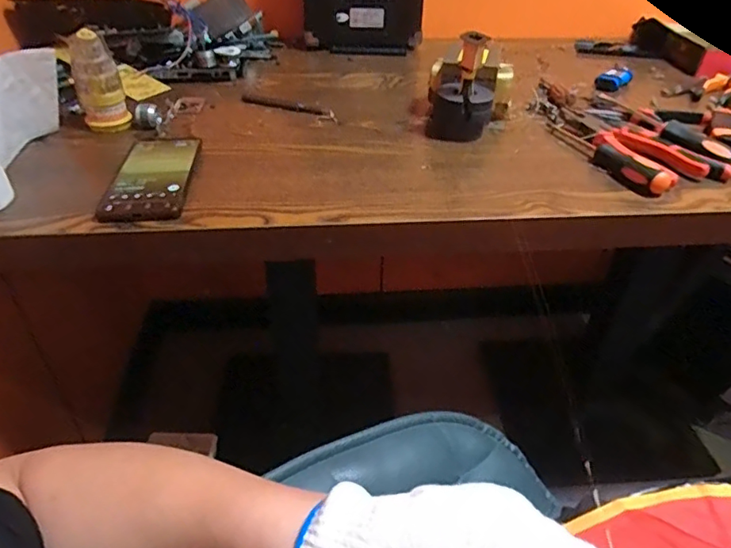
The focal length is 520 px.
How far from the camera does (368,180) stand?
21.06 inches

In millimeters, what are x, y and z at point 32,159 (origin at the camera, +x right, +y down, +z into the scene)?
(-368, -127, 580)

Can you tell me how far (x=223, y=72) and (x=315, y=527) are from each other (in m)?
0.675

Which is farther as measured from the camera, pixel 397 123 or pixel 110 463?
pixel 397 123

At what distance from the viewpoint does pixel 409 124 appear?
0.647 meters

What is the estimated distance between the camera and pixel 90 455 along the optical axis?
1.092ft

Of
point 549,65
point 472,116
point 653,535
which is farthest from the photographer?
point 549,65

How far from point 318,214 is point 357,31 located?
0.502 metres

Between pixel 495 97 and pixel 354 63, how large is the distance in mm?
288

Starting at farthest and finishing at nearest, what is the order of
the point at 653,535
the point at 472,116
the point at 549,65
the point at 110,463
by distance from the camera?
the point at 549,65 → the point at 472,116 → the point at 653,535 → the point at 110,463

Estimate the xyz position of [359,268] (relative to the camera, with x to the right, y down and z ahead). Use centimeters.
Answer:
(-1.5, -1.5, 133.7)

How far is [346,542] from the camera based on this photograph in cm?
24.2

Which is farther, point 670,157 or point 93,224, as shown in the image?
point 670,157

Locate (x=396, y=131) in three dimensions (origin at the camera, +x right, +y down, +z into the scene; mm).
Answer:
(37, -171, 629)

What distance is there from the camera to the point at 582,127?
24.83 inches

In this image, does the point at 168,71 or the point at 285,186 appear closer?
the point at 285,186

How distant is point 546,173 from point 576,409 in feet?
2.444

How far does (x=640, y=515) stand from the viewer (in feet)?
1.348

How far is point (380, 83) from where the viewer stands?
763 millimetres

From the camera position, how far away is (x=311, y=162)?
563 mm

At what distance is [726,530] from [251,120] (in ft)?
1.996

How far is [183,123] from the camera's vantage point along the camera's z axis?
626 millimetres

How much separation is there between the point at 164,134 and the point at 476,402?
1.072 meters
